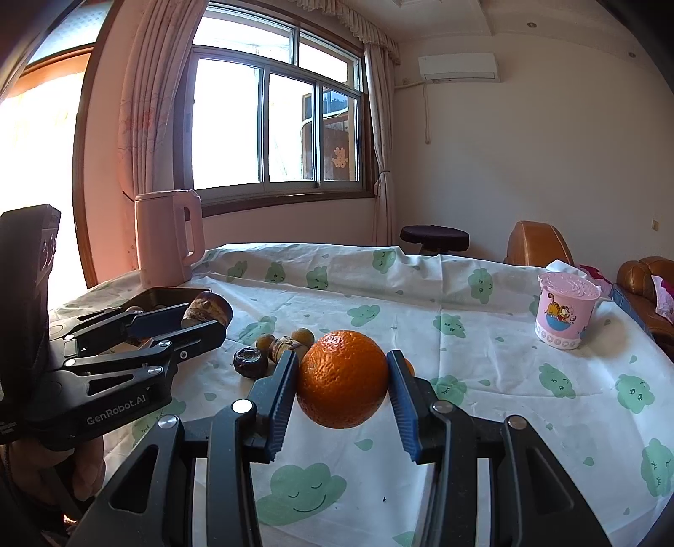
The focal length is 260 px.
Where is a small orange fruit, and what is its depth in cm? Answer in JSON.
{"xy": [342, 378], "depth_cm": 9.5}
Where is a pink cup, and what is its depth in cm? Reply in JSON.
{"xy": [560, 295], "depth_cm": 23.7}
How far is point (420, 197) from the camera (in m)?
2.374
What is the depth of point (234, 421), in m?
0.065
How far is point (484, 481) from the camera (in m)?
0.106
